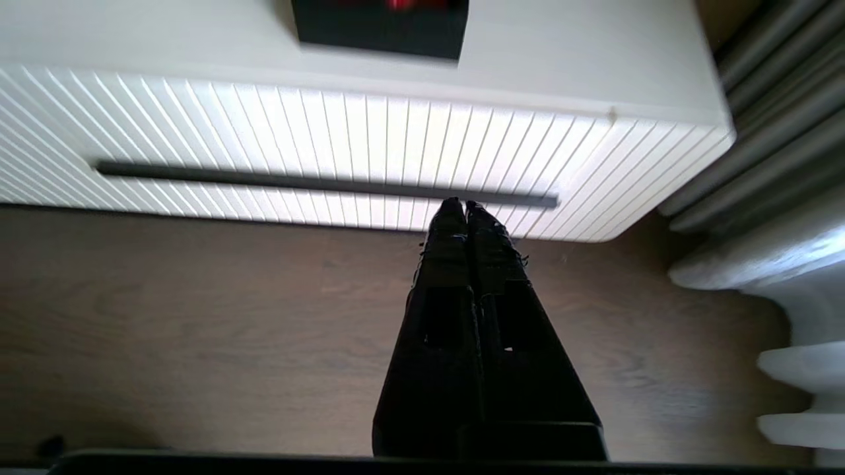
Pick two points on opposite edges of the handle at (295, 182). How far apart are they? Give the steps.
Real size ≈ 57.7 cm
Edges: (94, 166), (558, 203)
Apparent size = √((558 - 94)² + (203 - 166)²) = 465 px
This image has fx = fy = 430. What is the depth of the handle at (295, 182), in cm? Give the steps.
Distance = focal length × real size / apparent size = 430 × 57.7 / 465 = 53.4 cm
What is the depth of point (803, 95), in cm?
59.8
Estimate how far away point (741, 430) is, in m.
0.747
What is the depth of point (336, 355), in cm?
73.2
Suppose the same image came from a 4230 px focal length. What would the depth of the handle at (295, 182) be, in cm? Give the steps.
Distance = focal length × real size / apparent size = 4230 × 57.7 / 465 = 524.9 cm
